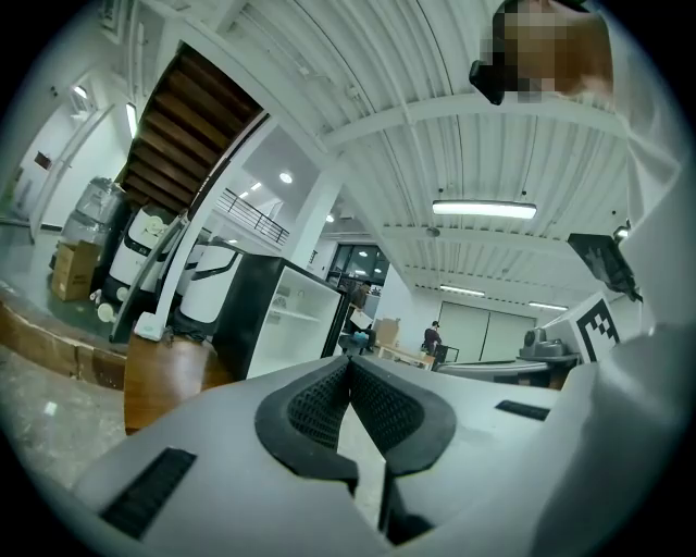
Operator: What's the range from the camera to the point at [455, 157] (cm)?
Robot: 266.3 cm.
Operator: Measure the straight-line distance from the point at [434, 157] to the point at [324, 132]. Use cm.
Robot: They're about 253.2 cm apart.
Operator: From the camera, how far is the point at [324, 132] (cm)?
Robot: Maybe 300.7 cm.
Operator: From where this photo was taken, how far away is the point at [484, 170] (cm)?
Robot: 258.6 cm from the camera.
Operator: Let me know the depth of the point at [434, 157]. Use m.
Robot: 2.880 m or so.
